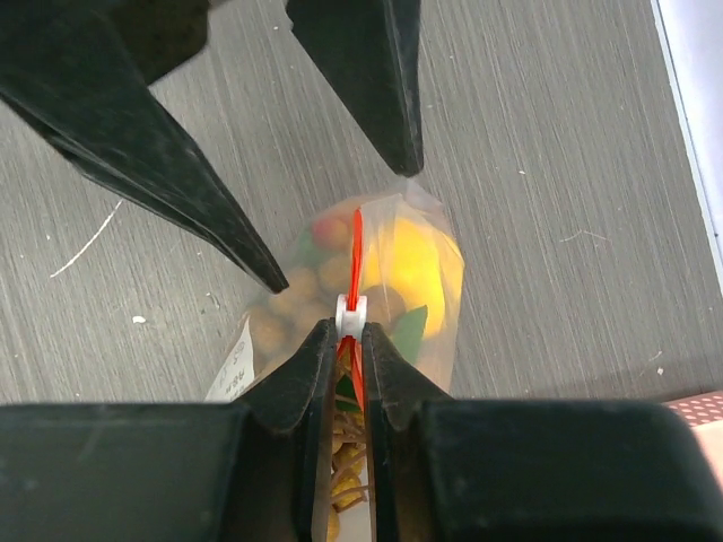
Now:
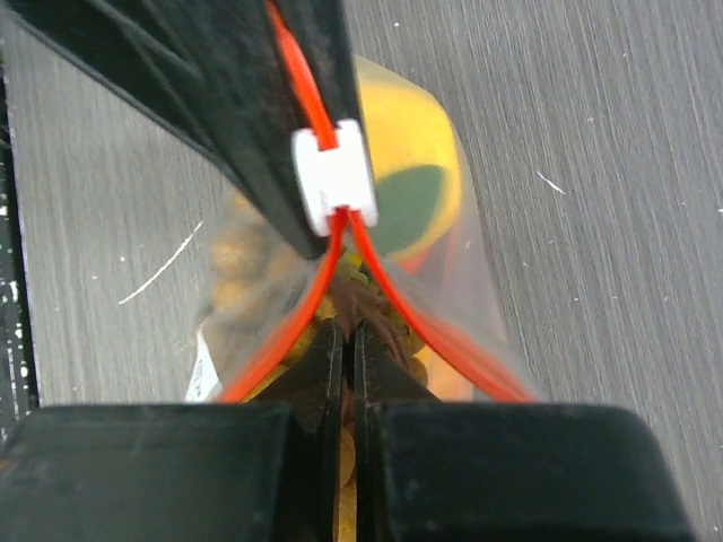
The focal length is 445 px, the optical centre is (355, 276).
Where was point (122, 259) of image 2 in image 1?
[48, 237]
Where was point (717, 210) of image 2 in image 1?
[519, 172]
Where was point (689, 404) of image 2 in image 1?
[508, 310]
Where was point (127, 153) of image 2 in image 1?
[39, 141]
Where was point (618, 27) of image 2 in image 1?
[446, 35]
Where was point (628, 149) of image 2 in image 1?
[458, 128]
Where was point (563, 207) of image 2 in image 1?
hidden
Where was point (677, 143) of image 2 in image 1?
[491, 124]
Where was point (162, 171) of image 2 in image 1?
hidden
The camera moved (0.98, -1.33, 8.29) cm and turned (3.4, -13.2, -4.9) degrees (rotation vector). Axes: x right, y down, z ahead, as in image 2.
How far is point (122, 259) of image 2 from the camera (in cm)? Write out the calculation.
In image 1: (48, 237)
Lens distortion: small
With the camera's turn undone = (48, 237) rotated by (-3.4, 13.2, 4.9) degrees = (184, 248)
Parallax in x = 184 - 122 = 62 px
Pixels from centre = 184 - 355 = -171 px
Depth = (focal length · move right - pixels from centre · move ahead) / parallax = (445 · 0.98 - (-171) · 8.29) / 62 = (436.1 - (-1417.59)) / 62 = 1853.69 / 62 = 29.9 cm
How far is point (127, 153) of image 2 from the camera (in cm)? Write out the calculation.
In image 1: (39, 141)
Lens distortion: small
With the camera's turn undone = (39, 141) rotated by (-3.4, 13.2, 4.9) degrees = (186, 164)
Parallax in x = 186 - 127 = 59 px
Pixels from centre = 186 - 355 = -169 px
Depth = (focal length · move right - pixels from centre · move ahead) / parallax = (445 · 0.98 - (-169) · 8.29) / 59 = (436.1 - (-1401.01)) / 59 = 1837.11 / 59 = 31.1 cm
